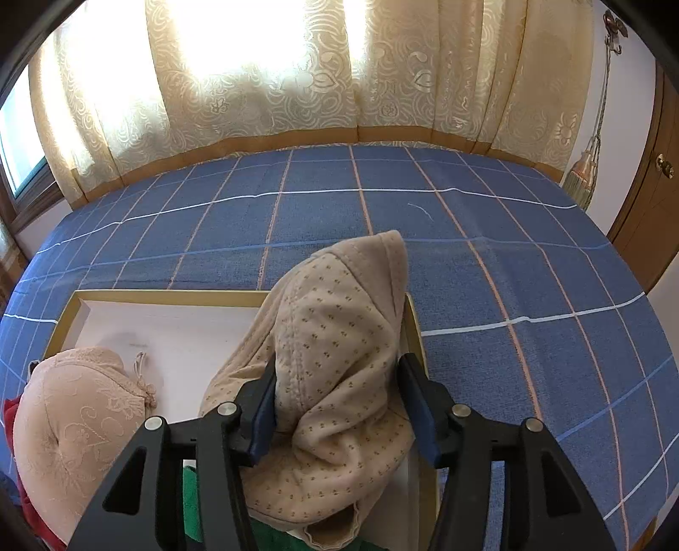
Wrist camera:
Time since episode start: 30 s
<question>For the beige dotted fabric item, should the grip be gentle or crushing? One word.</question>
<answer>Gentle</answer>
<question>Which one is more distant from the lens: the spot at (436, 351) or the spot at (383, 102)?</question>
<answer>The spot at (383, 102).</answer>
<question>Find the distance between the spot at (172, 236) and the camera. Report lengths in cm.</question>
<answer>24 centimeters.</answer>
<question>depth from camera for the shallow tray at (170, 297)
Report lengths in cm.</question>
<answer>17 centimeters.</answer>
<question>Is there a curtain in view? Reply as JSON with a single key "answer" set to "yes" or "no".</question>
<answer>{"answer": "yes"}</answer>
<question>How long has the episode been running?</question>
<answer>30 s</answer>
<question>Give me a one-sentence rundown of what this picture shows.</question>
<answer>A black two-fingered gripper holds a bunched beige patterned fabric item over a shallow box with other fabric items, on a blue table with striped lines, with a curtained window behind.</answer>
